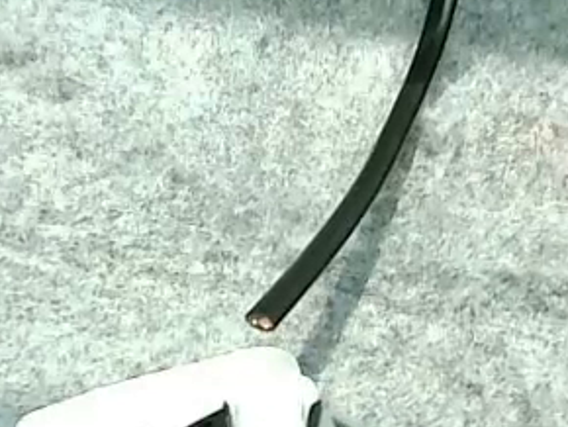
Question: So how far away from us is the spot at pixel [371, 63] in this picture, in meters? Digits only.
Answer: 0.18

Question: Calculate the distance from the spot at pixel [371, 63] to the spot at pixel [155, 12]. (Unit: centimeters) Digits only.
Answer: 4

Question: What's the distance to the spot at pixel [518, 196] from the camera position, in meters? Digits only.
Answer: 0.18

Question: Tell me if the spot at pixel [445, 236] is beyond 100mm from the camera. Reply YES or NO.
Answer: YES

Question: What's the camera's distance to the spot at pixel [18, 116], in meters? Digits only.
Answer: 0.17

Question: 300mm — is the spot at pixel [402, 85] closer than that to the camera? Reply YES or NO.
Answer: YES

